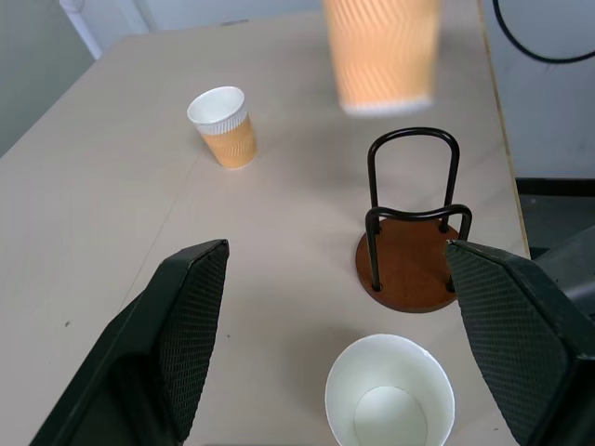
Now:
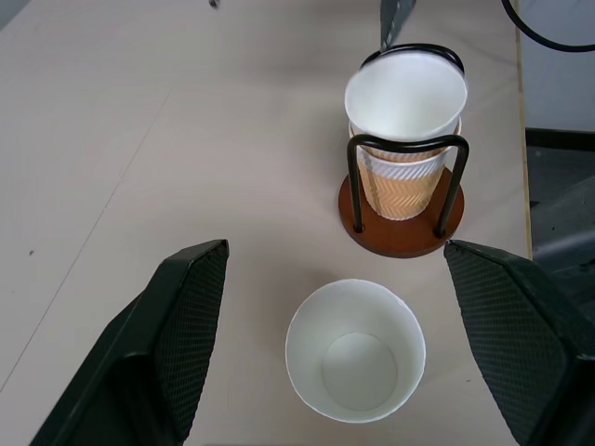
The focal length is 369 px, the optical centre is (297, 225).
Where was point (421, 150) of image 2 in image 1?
[430, 219]
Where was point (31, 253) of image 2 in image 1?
[67, 324]
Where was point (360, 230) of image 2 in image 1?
[378, 289]
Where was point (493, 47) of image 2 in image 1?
[479, 118]
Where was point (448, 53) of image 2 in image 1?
[444, 134]
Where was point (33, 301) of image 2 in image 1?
[71, 371]
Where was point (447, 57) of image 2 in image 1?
[443, 137]
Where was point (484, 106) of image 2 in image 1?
[478, 169]
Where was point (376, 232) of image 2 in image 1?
[393, 290]
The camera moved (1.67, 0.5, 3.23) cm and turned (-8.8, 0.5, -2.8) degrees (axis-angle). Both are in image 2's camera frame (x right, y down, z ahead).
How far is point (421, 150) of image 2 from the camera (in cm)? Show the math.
Same point in image 1: (430, 219)
Lens distortion: small
Without the rotation = (430, 219) rotated by (8.8, -0.5, 2.8) degrees = (430, 168)
Disparity in y = 168 - 150 = 18 px
Pixels from centre = 168 - 225 = -57 px
Depth = (focal length × move down - pixels from centre × move ahead) / disparity = (369 × 0.5 - (-57) × 3.23) / 18 = (184.5 - (-184.11)) / 18 = 368.61 / 18 = 20.5 cm
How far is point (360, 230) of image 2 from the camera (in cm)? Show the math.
Same point in image 1: (378, 289)
Lens distortion: small
Without the rotation = (378, 289) rotated by (8.8, -0.5, 2.8) degrees = (372, 235)
Disparity in x = 372 - 360 = 12 px
Pixels from centre = 372 - 297 = 75 px
Depth = (focal length × move right - pixels from centre × move ahead) / disparity = (369 × 1.67 - 75 × 3.23) / 12 = (616.23 - 242.25) / 12 = 373.98 / 12 = 31.2 cm
